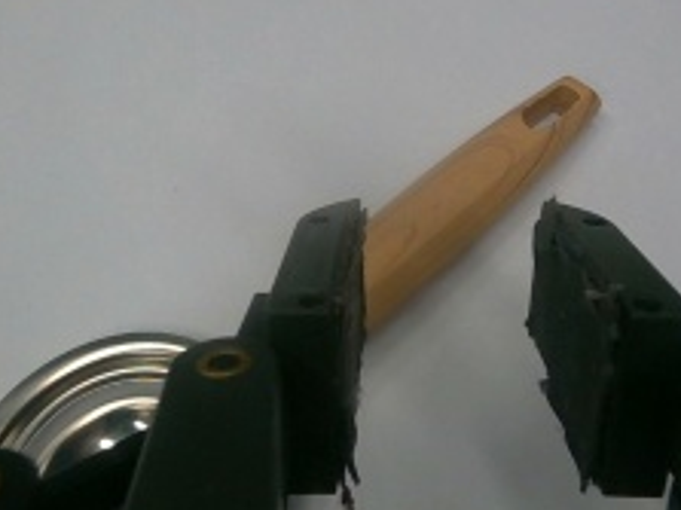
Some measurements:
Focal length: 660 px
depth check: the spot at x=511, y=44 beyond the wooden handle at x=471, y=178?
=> yes
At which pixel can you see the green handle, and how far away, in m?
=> There isn't a green handle in this view.
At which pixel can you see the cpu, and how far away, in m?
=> I don't see the cpu anywhere in the frame.
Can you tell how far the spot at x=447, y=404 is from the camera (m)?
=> 0.163 m
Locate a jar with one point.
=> I can't answer that: there isn't a jar in the photo.
